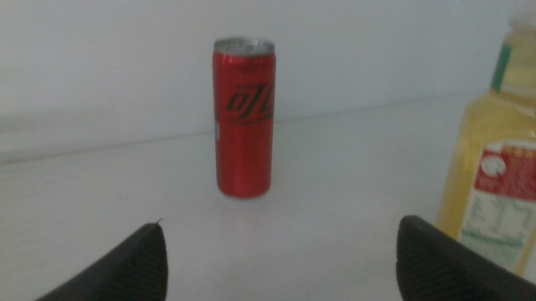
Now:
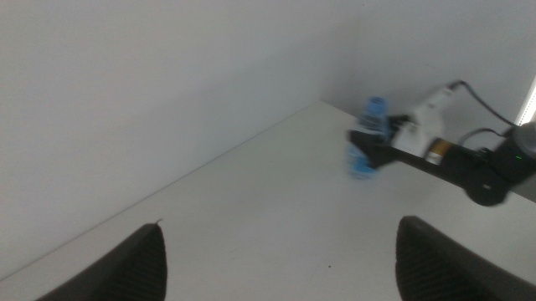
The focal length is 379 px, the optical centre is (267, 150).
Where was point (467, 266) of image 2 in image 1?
on the gripper
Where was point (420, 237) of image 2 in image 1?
on the gripper
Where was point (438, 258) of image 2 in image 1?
on the gripper
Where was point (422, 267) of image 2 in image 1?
on the gripper
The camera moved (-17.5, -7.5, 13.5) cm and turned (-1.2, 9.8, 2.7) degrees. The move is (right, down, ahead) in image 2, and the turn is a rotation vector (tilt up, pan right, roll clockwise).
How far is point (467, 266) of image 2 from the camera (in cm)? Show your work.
Same point in image 1: it moves with the camera, so can't triangulate
Estimated depth ≈ 8.5 cm
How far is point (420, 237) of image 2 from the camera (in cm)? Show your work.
Same point in image 1: it moves with the camera, so can't triangulate
Estimated depth ≈ 10.2 cm
